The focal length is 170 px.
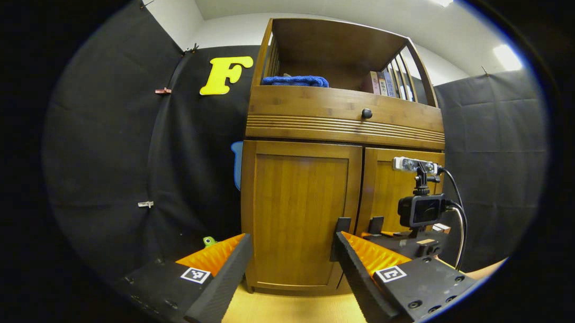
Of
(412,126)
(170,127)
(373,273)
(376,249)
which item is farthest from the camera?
(170,127)

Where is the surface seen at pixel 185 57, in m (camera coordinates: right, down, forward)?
(-0.709, -0.800, 0.793)

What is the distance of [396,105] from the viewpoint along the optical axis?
36.0cm

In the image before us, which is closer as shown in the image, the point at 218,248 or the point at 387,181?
the point at 218,248

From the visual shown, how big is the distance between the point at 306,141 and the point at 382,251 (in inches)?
12.38

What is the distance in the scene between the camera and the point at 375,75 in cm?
60.1

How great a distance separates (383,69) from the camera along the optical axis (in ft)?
2.285

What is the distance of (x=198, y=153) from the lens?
2.680 feet

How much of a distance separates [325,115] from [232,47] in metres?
1.007

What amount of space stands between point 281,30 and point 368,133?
611 mm

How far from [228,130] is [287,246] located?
68.3cm

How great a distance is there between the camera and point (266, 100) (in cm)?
38.2

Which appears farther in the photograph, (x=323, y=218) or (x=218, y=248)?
(x=323, y=218)

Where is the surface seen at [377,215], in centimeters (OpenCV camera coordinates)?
(22.8, 15.9, 36.7)

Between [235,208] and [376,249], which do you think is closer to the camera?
[376,249]

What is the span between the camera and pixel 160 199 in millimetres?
760

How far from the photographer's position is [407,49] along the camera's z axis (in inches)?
19.08

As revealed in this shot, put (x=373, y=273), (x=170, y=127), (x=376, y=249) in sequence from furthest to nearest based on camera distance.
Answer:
(x=170, y=127), (x=376, y=249), (x=373, y=273)

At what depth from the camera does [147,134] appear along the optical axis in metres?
0.687

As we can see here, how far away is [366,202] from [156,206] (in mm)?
1053

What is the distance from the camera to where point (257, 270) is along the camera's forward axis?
388mm

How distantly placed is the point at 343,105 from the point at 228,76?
77.5 cm

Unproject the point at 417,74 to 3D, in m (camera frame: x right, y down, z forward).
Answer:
(0.728, -0.554, 0.615)
